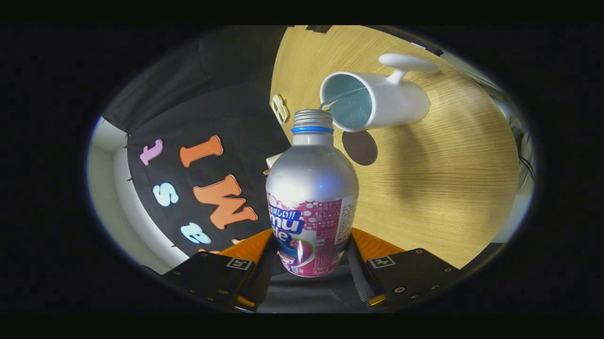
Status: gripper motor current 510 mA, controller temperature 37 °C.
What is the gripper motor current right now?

510 mA

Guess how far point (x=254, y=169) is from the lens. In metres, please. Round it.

Approx. 0.70 meters

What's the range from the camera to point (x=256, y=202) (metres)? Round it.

Approx. 0.73 meters

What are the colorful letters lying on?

A black surface

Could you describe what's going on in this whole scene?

A gripper with two dark and orange fingers is holding a metallic container with a pink label, seen through a round fisheye view. Behind it is a light wooden surface with a white mug lying on its side. On the left, colorful letter shapes rest on a black surface.

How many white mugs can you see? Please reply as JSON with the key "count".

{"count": 1}

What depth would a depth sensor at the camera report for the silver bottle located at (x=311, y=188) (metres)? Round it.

Approx. 0.08 meters

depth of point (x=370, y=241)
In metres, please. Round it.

Approx. 0.10 meters

